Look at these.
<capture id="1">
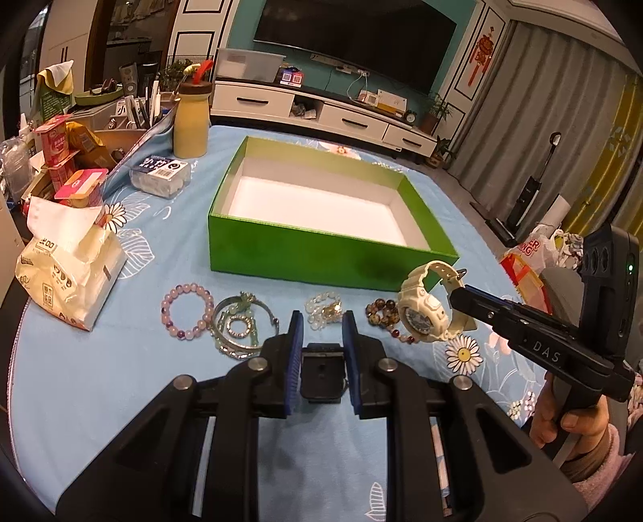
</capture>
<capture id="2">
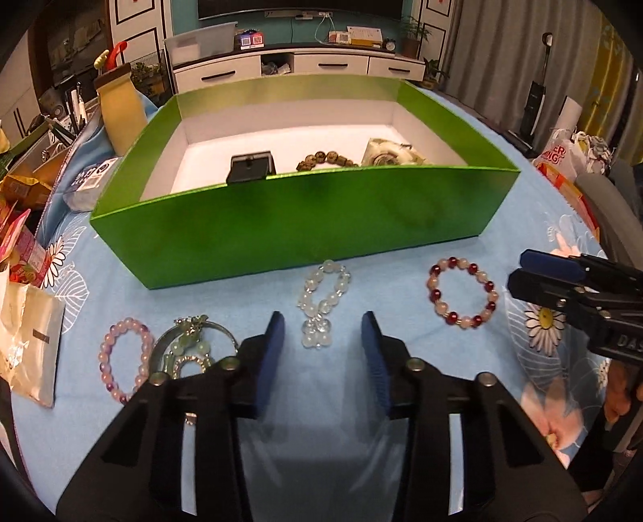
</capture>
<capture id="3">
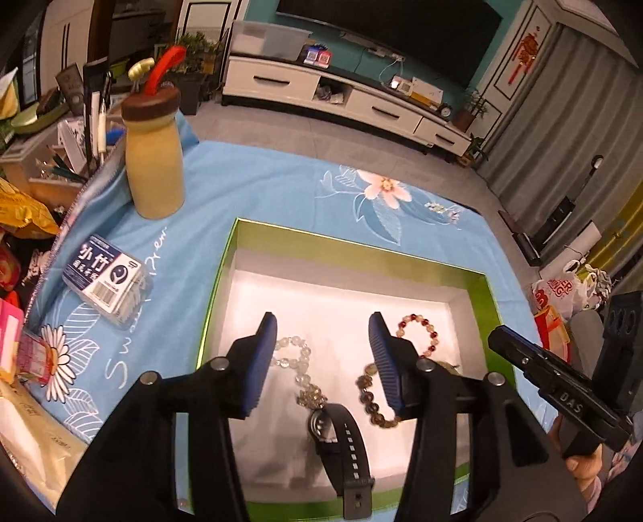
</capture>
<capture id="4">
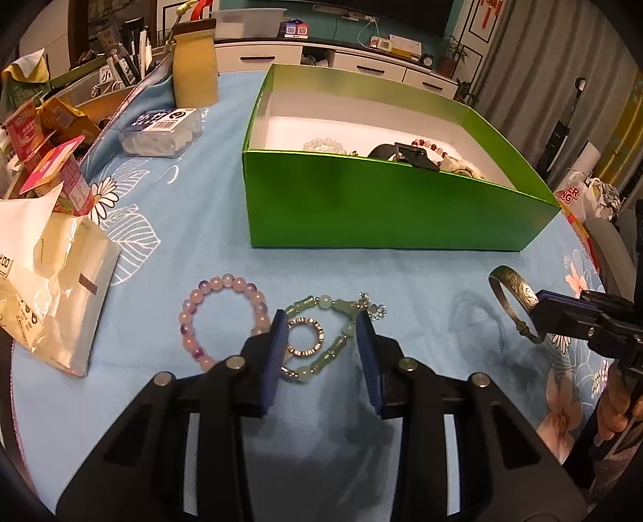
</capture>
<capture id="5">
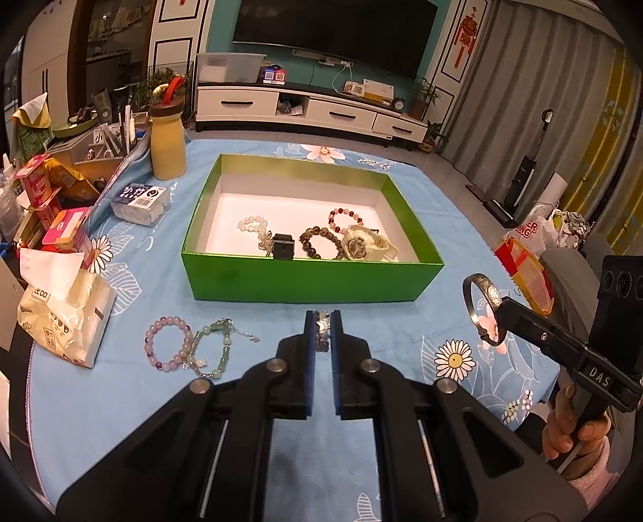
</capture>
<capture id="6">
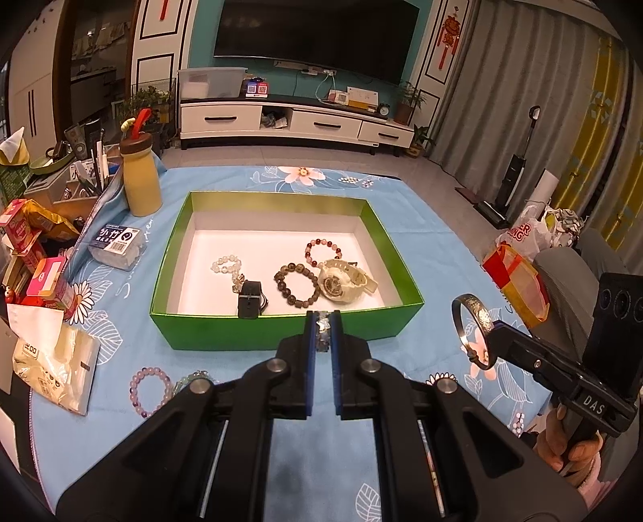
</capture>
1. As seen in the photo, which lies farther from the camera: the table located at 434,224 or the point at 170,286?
The table located at 434,224.
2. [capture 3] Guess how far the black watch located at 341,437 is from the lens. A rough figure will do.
131 mm.
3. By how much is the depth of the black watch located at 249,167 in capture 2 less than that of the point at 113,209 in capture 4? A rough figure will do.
49 mm.
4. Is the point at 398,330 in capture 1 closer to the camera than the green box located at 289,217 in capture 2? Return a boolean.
False
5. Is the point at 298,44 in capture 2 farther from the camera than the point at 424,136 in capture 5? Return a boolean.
False
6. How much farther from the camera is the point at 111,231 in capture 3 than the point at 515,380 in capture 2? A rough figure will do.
91 mm.
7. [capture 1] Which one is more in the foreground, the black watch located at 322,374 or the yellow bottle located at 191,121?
The black watch.
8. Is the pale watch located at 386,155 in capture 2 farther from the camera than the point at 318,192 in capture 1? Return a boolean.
False
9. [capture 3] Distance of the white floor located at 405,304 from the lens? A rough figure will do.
274 mm.
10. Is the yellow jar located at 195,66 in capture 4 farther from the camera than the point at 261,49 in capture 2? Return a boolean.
False
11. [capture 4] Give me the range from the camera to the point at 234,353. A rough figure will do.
118 mm.
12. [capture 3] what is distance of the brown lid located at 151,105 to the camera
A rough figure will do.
145 mm.
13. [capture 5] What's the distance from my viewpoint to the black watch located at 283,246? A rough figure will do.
223 mm.
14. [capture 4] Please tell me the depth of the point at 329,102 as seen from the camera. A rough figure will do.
260 mm.
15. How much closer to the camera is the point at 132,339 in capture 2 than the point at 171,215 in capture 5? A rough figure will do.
193 mm.
